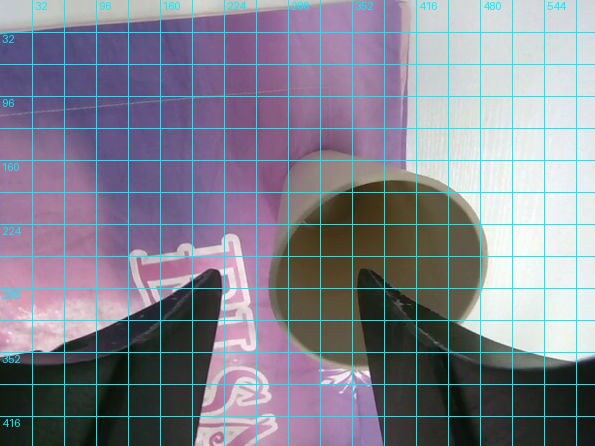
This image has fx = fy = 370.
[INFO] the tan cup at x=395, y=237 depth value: 21.2 cm
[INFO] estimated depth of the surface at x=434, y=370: 7.1 cm
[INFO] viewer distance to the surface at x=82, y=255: 25.0 cm
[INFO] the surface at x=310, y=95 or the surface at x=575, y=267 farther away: the surface at x=575, y=267
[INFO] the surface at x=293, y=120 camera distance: 23.8 cm
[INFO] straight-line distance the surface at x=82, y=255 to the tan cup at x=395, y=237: 21.0 cm
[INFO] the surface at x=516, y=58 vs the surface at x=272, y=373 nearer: the surface at x=516, y=58
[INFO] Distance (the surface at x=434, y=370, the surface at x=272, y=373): 26.0 cm
